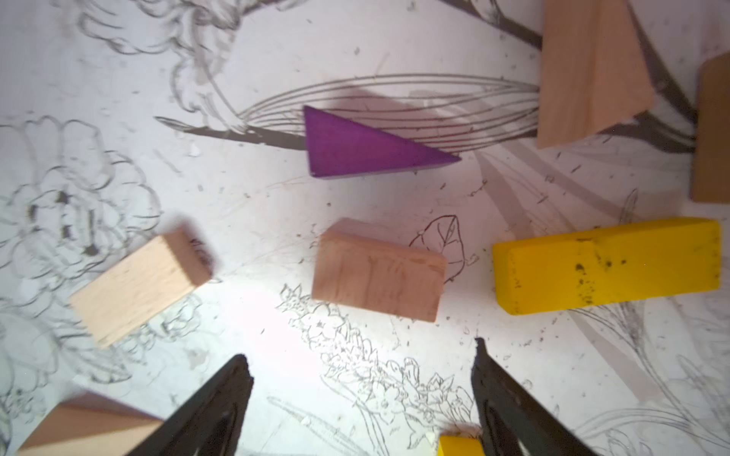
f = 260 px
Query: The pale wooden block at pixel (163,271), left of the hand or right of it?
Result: left
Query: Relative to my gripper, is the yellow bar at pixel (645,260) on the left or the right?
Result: right
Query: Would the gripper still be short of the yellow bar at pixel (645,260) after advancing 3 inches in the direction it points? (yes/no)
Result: no
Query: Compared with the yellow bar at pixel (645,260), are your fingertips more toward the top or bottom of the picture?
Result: bottom
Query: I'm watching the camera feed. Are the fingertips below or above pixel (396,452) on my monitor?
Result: above
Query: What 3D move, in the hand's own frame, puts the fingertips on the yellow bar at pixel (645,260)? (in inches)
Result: right by 4.9 inches, up by 0.9 inches, forward by 1.3 inches
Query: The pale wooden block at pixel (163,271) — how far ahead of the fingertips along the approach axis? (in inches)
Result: ~1.5 inches
